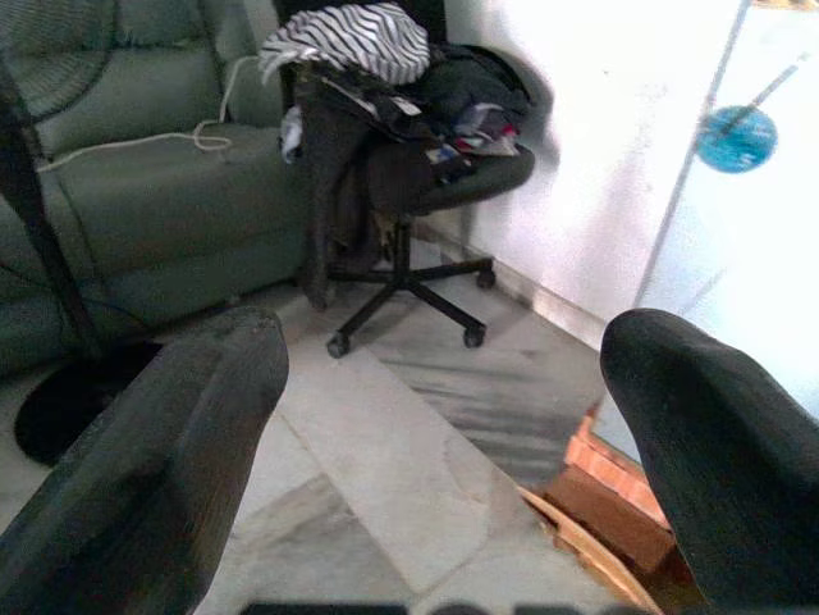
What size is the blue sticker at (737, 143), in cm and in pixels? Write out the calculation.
True span ≈ 6.6 cm
Opposite edges: (737, 106), (737, 172)
Apparent span = 172 - 106 = 66 px
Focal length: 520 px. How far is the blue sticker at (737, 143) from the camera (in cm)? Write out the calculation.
Distance from the camera = focal length * true span / apparent span = 520 * 6.6 / 66 = 52.0 cm
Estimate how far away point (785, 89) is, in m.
0.495
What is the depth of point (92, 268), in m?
1.049
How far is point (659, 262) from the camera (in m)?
0.645
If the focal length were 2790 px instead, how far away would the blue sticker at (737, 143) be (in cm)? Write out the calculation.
Distance from the camera = focal length * true span / apparent span = 2790 * 6.6 / 66 = 279.0 cm
